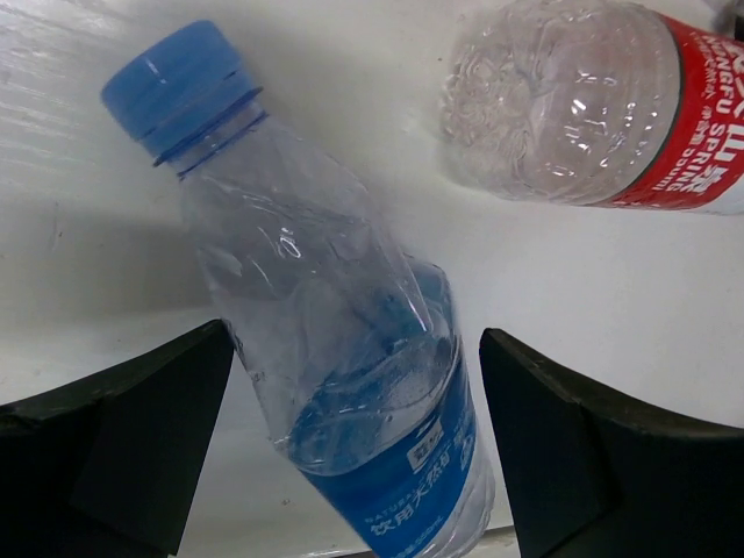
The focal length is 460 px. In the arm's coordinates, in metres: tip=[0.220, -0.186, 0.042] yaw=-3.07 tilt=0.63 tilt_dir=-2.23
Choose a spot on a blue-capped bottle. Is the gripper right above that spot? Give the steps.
Blue-capped bottle: at (342, 324)
Spot straight below the gripper: (353, 334)
Offset right in the picture ≈ -0.008 m
Offset up in the picture ≈ 0.012 m
Picture right, in the arm's axes = (cos(yaw), sin(yaw)) = (cos(-3.07), sin(-3.07)) = (-0.997, -0.072)
Picture up, in the arm's axes = (-sin(yaw), cos(yaw)) = (0.072, -0.997)
Move = offset right * picture right + offset up * picture up = -0.008 * (-0.997, -0.072) + 0.012 * (0.072, -0.997) = (0.009, -0.011) m
Target = tip + move = (0.220, -0.186) + (0.009, -0.011) = (0.229, -0.197) m
Length of the move = sqrt(0.009^2 + (-0.011)^2) = 0.014 m
Lined up (within 0.02 m)? 0.014 < 0.02, so yes
